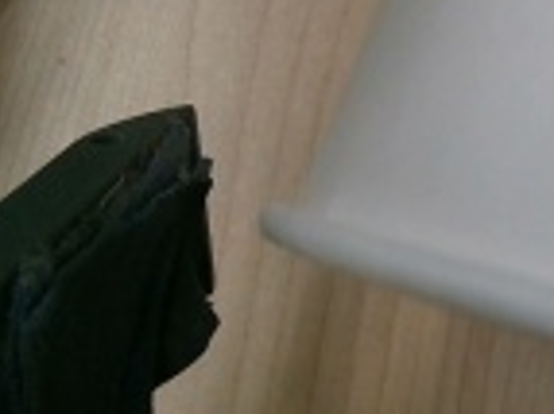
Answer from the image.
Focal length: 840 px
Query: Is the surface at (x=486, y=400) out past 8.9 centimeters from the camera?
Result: yes
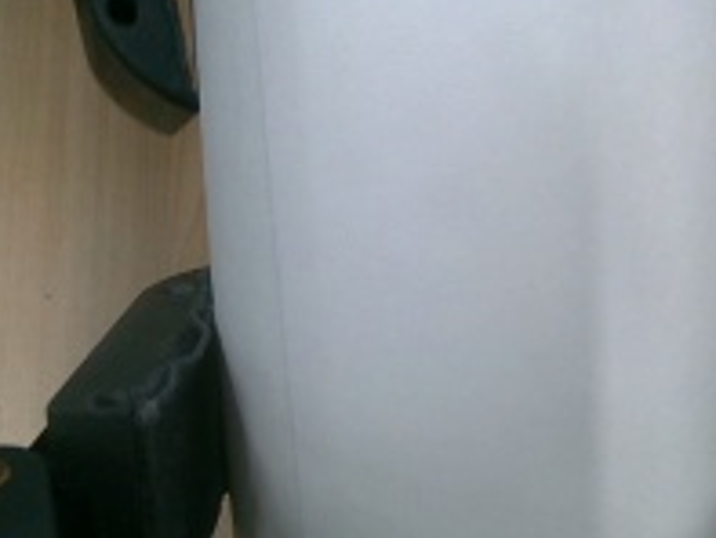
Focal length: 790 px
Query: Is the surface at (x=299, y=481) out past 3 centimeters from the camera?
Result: yes
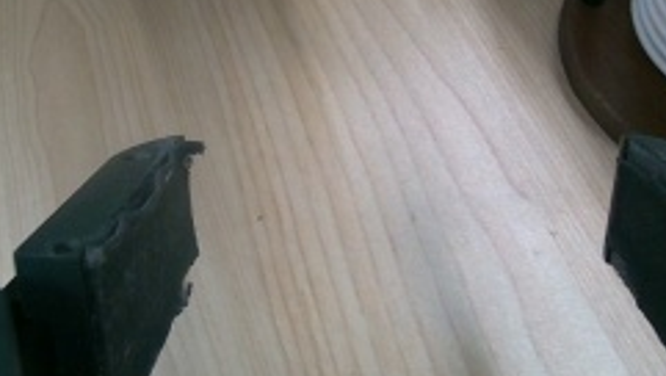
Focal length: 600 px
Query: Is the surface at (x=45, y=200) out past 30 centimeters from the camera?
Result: no
